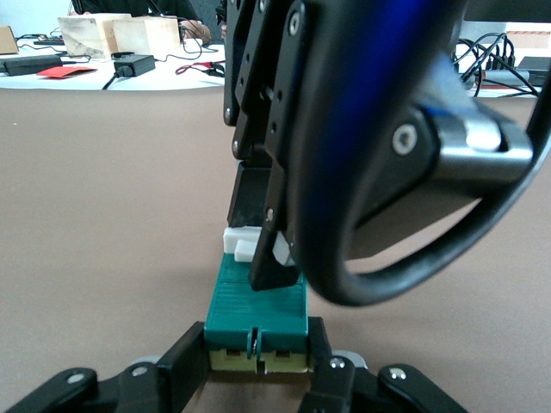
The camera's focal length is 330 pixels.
1. Where's the narrow dark-green rectangular load switch near [258, 311] relative to you, gripper frame, all three ways? A rough figure will do.
Right by 2mm; up by 23mm; back by 25mm.
